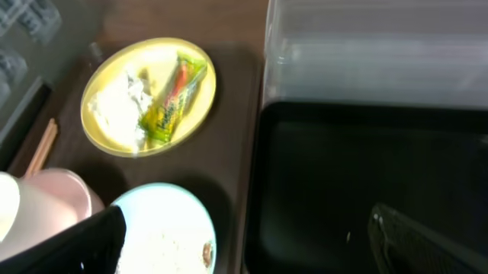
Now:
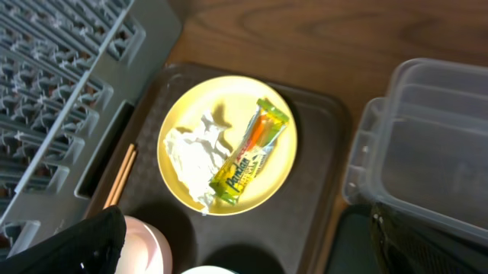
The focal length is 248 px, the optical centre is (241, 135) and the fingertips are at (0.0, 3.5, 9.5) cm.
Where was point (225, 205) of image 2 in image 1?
[157, 145]
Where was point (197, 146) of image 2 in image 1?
[122, 96]
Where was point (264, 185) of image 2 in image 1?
[194, 120]
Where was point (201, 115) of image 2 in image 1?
[124, 75]
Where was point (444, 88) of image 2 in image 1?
out of view
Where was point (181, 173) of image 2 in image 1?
[107, 128]
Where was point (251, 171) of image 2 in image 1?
[178, 110]
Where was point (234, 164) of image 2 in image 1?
[162, 107]
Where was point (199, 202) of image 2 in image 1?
[129, 148]
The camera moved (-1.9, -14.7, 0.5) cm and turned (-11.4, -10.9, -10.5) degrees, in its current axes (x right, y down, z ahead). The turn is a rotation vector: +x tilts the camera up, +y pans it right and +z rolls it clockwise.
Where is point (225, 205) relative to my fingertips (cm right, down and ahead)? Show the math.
Match in image 1: (157, 145)
Lens distortion: small
With the camera's turn undone = (157, 145) rotated by (11.4, 10.9, 10.5) degrees = (210, 85)
Parallax in y = 85 − 205 = -120 px
Pixels from centre = 85 − 135 = -50 px
Depth = (focal length × move down − pixels from centre × move ahead) ÷ parallax = (248 × (-14.7) − (-50) × 0.5) ÷ (-120) = (-3645.6 − (-25)) ÷ (-120) = -3620.6 ÷ (-120) = 30.2 cm
Right of the camera = (x − centre x) × depth ÷ focal length = (225 − 241) × 30.2 ÷ 248 = -1.9 cm
Down from the camera = (y − centre y) × depth ÷ focal length = (205 − 135) × 30.2 ÷ 248 = 8.5 cm
Offset = (right, down, depth) − fingertips = (-1.9, 8.5, 30.2) − (0.0, 3.5, 9.5) = (-1.9, 5.0, 20.7) cm
If I closed now, would that point be between the fingertips? no
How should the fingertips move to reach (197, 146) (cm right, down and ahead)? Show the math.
Match in image 1: (122, 96)
Lens distortion: small
With the camera's turn undone = (122, 96) rotated by (11.4, 10.9, 10.5) degrees = (184, 31)
Parallax in y = 31 − 146 = -115 px
Pixels from centre = 31 − 135 = -104 px
Depth = (focal length × move down − pixels from centre × move ahead) ÷ parallax = (248 × (-14.7) − (-104) × 0.5) ÷ (-115) = (-3645.6 − (-52)) ÷ (-115) = -3593.6 ÷ (-115) = 31.2 cm
Right of the camera = (x − centre x) × depth ÷ focal length = (197 − 241) × 31.2 ÷ 248 = -5.5 cm
Down from the camera = (y − centre y) × depth ÷ focal length = (146 − 135) × 31.2 ÷ 248 = 1.4 cm
Offset = (right, down, depth) − fingertips = (-5.5, 1.4, 31.2) − (0.0, 3.5, 9.5) = (-5.5, -2.1, 21.7) cm
If I closed now, would that point be between the fingertips? no
